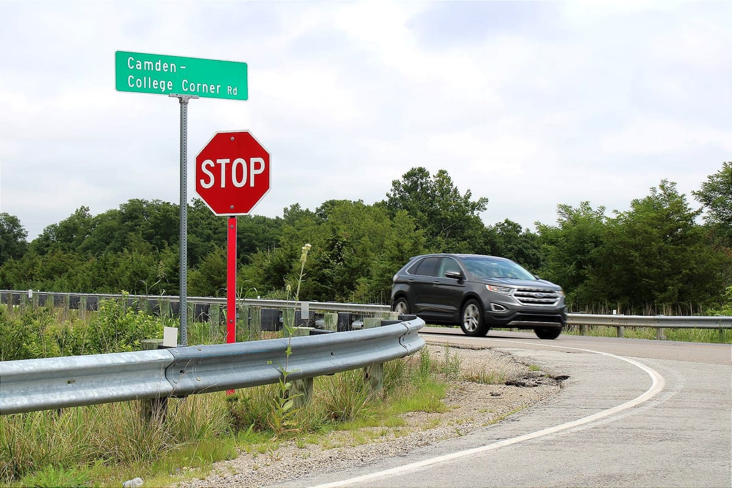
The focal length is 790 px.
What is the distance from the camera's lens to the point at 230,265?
25.8 feet

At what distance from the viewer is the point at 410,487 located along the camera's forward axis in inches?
194

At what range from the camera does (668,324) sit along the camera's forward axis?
1958cm

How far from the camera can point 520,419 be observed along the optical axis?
24.0 feet

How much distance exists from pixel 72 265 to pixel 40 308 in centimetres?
5025

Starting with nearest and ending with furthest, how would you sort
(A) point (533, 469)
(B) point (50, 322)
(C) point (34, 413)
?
(A) point (533, 469) → (C) point (34, 413) → (B) point (50, 322)

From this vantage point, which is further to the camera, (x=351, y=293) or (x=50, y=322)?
(x=351, y=293)

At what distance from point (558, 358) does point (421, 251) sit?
37.9 metres

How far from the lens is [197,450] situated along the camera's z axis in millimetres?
5773

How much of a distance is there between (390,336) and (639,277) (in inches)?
1889

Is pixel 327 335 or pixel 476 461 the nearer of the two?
pixel 476 461

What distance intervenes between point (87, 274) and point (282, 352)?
50.3m

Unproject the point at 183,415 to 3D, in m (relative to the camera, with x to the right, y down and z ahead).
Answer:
(-1.39, 1.31, 6.05)

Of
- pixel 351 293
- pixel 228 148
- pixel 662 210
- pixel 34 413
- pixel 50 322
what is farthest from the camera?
pixel 662 210

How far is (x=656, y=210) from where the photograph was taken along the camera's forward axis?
2227 inches

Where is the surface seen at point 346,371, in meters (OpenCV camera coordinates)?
(-0.19, 1.26, 7.83)

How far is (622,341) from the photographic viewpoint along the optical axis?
17.1m

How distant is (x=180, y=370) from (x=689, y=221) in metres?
53.0

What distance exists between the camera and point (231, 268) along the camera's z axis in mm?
7836

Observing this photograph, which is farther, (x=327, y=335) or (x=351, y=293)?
(x=351, y=293)

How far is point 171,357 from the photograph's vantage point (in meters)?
5.71

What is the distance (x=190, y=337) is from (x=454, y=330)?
9.78 metres

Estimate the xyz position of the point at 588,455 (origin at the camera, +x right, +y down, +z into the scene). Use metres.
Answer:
(1.61, 1.53, 5.75)
